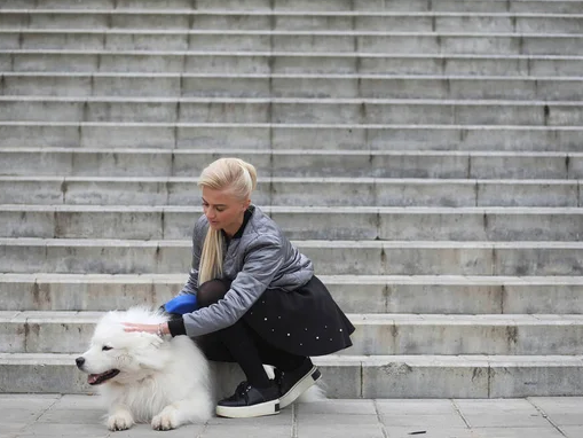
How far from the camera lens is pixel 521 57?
9.19 m

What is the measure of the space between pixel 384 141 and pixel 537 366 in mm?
3211

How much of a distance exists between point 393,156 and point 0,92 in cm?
397

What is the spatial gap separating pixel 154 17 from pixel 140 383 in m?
5.94

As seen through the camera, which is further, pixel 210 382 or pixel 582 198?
pixel 582 198

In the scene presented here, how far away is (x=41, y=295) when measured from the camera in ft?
20.9

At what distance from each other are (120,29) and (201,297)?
18.4ft

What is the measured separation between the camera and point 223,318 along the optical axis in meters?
4.89

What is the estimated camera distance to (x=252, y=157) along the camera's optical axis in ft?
26.2

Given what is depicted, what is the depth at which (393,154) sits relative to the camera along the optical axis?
315 inches

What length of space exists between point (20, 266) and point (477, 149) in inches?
163

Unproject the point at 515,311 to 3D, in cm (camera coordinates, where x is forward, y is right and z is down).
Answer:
(638, 158, 65)

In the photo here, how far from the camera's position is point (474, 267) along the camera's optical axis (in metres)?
6.79

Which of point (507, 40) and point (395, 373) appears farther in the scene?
point (507, 40)

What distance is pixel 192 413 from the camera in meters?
4.89

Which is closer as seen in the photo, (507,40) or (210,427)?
(210,427)

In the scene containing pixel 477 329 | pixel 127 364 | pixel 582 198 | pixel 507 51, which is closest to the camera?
pixel 127 364

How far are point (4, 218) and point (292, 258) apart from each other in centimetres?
299

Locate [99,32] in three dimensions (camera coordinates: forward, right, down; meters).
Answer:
(9.57, -2.03, -1.96)

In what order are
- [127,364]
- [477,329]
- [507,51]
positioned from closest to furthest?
[127,364]
[477,329]
[507,51]

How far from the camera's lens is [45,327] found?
596 cm

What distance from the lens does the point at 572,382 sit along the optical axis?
18.6 ft

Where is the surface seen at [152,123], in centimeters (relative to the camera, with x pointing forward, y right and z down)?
(842, -128, -89)
